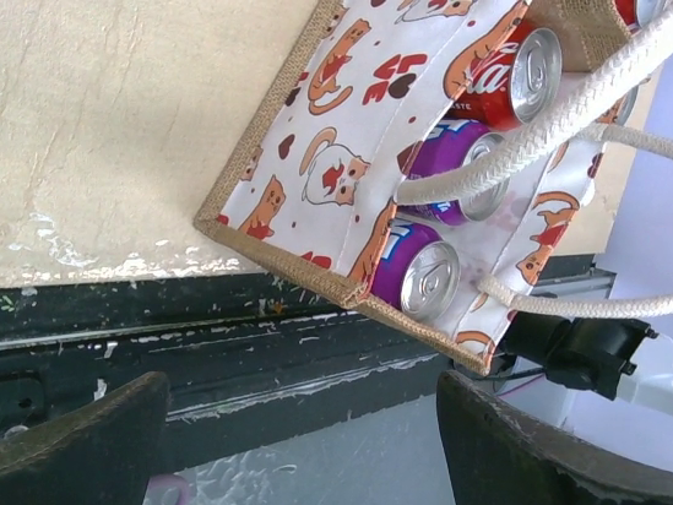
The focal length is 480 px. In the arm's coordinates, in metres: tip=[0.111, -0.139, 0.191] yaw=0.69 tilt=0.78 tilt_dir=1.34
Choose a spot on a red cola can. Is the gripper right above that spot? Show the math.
Red cola can: at (515, 82)
Spot straight below the gripper: (119, 245)
Gap right in the picture ≈ 0.201 m
Gap up in the picture ≈ 0.091 m
Picture right, in the arm's axes = (cos(yaw), sin(yaw)) = (cos(0.69), sin(0.69)) = (0.771, 0.637)
Picture up, in the arm's axes = (-sin(yaw), cos(yaw)) = (-0.637, 0.771)
Move = gap right × picture right + gap up × picture up = 0.201 × (0.771, 0.637) + 0.091 × (-0.637, 0.771) = (0.097, 0.198) m
New position = tip + move = (0.111, -0.139) + (0.097, 0.198) = (0.208, 0.059) m
Distance to move = √(0.097² + 0.198²) = 0.220 m
Lined up (within 0.02 m)? 0.220 ≥ 0.02, so no
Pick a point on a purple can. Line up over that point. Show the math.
Purple can: at (452, 144)
Spot straight below the gripper: (119, 245)
Gap right in the picture ≈ 0.163 m
Gap up in the picture ≈ 0.057 m
Picture right, in the arm's axes = (cos(yaw), sin(yaw)) = (cos(0.69), sin(0.69)) = (0.771, 0.637)
Picture up, in the arm's axes = (-sin(yaw), cos(yaw)) = (-0.637, 0.771)
Move = gap right × picture right + gap up × picture up = 0.163 × (0.771, 0.637) + 0.057 × (-0.637, 0.771) = (0.089, 0.148) m
New position = tip + move = (0.111, -0.139) + (0.089, 0.148) = (0.200, 0.009) m
Distance to move = √(0.089² + 0.148²) = 0.173 m
Lined up to begin with (within 0.02 m)? 0.173 ≥ 0.02, so no
